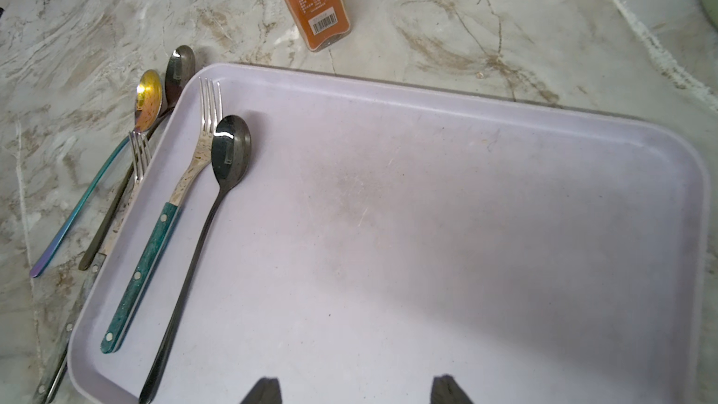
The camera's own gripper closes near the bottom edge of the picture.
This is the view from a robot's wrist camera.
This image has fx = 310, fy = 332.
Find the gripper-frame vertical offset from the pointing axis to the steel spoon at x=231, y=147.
Move the gripper 2.3 centimeters up.

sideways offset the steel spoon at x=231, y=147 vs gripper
Maybe 10.0 centimeters to the left.

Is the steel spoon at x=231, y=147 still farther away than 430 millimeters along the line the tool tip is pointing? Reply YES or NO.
NO

